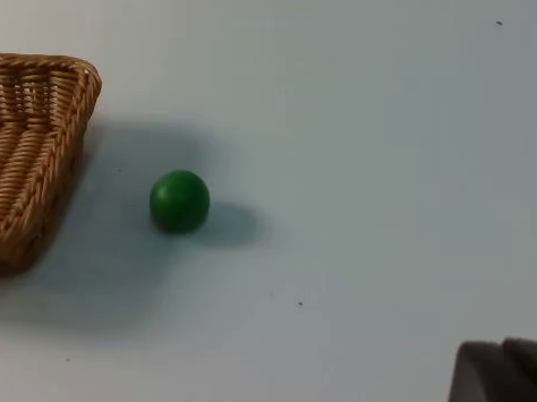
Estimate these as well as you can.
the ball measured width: 4.4cm
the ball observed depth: 48.7cm
